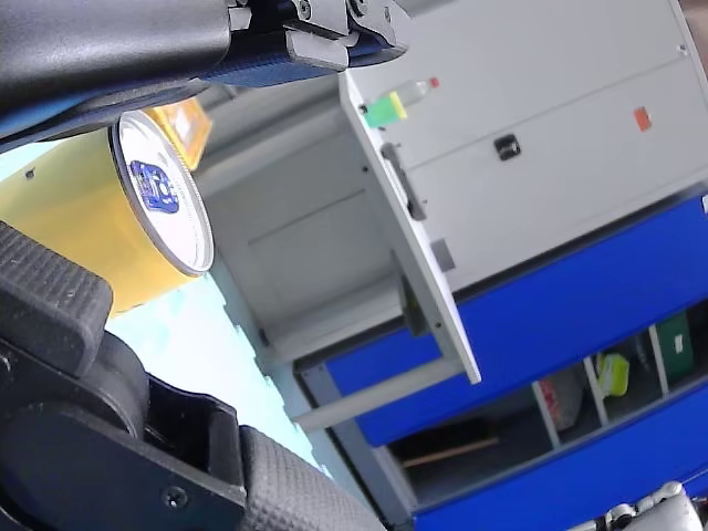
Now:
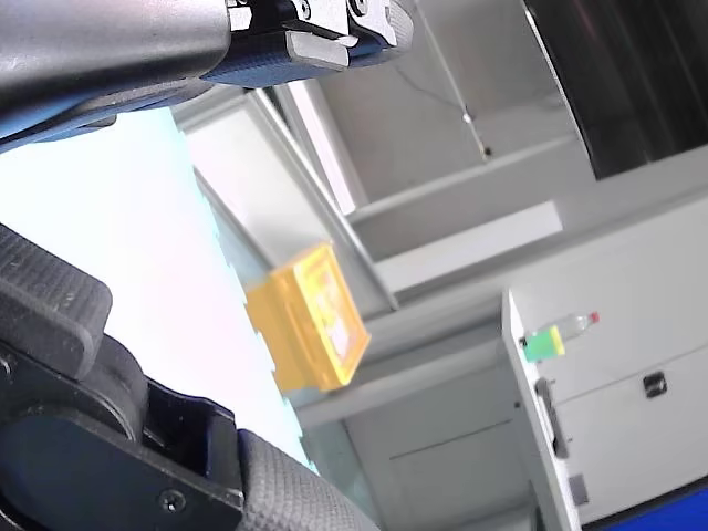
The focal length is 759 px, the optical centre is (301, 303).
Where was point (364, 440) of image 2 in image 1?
[219, 226]
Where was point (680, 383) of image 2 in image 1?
[533, 145]
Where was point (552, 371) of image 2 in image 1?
[397, 137]
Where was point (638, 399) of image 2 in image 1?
[491, 162]
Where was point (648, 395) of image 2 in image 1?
[502, 157]
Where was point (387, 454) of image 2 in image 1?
[244, 236]
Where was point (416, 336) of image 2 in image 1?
[257, 118]
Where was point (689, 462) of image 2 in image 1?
[556, 223]
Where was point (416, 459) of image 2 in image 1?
[273, 238]
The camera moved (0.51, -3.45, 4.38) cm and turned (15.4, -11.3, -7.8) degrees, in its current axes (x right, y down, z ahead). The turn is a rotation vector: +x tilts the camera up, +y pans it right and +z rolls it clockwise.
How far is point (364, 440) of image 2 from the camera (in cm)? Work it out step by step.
Match in image 1: (219, 226)
Lens distortion: small
Without the rotation = (219, 226) rotated by (-15.4, 11.3, 7.8) degrees = (367, 431)
Disparity in y = 431 - 440 = -9 px, too small to triangulate
Depth by eye: about 250.7 cm
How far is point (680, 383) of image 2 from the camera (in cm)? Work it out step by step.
Match in image 1: (533, 145)
Lens distortion: too large to triangulate
Depth by eye: about 221.0 cm
